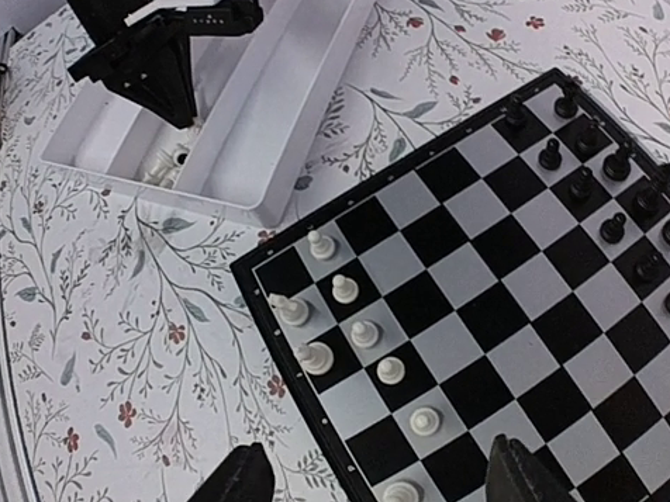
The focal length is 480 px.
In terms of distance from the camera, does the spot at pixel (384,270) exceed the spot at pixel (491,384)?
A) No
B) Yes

B)

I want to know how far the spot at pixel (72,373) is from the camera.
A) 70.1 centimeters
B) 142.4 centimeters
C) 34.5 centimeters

C)

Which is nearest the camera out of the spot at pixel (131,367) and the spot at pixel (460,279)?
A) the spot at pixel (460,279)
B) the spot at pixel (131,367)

A)

